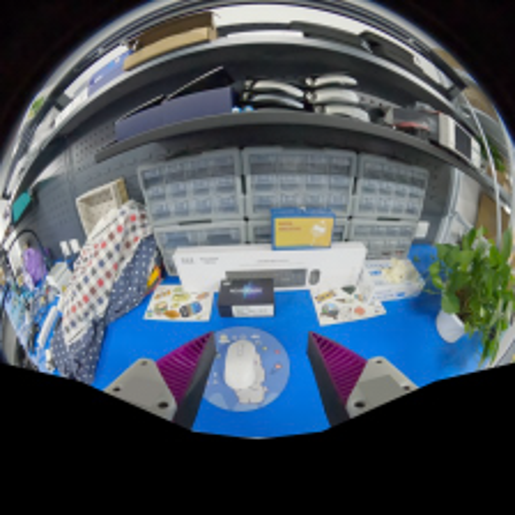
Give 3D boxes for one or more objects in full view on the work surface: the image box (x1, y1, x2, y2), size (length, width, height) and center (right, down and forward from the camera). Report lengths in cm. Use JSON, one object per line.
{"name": "round mouse pad", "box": [205, 326, 290, 412], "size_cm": [21.0, 17.3, 2.2], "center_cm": [-2.0, 23.0, 38.4]}
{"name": "black box", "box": [218, 278, 276, 317], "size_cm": [13.8, 8.8, 5.4], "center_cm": [-2.7, 11.2, 52.0]}

